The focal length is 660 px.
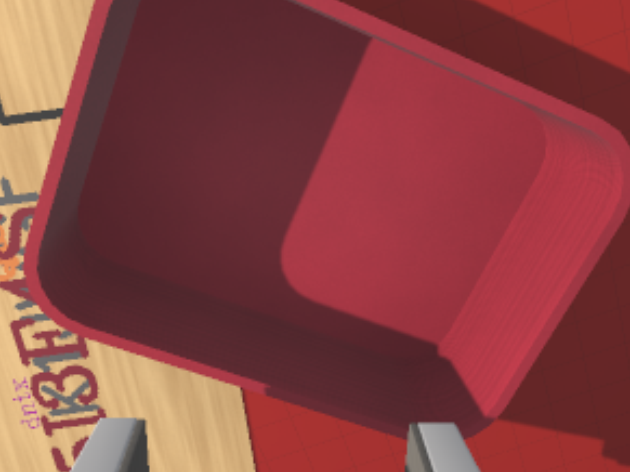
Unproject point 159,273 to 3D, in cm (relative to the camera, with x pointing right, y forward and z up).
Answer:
(-4.1, 17.1, -1.0)

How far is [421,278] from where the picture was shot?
17.9cm

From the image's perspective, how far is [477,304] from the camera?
17.7 centimetres

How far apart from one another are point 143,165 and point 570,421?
14.9 cm

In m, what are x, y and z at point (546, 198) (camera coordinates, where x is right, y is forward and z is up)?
(0.056, 0.164, 0.009)

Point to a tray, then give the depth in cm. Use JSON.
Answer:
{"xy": [312, 198], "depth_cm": 16.8}

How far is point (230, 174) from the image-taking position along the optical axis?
0.164 m

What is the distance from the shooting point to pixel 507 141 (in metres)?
0.169

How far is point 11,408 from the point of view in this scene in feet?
0.601

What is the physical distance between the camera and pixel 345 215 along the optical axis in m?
0.171

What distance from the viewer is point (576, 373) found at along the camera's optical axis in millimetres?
199

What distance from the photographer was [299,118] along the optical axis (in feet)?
0.528
